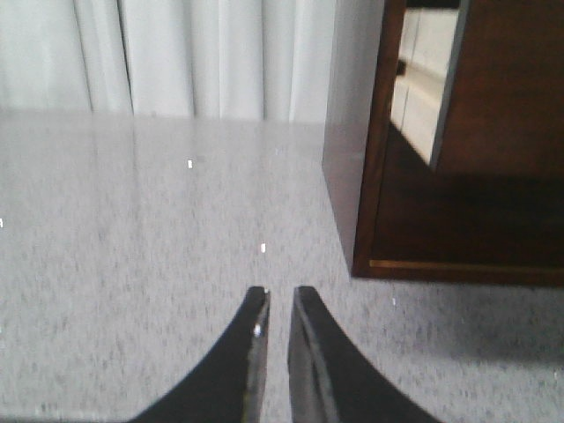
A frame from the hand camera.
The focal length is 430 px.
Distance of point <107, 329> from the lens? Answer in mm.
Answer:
249 millimetres
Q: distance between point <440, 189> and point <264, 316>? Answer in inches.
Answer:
8.2 inches
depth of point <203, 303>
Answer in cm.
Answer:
27.3 centimetres
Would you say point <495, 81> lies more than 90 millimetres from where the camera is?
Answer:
yes
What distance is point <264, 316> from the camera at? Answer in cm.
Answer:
9.3 centimetres
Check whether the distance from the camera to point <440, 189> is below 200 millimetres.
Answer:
no
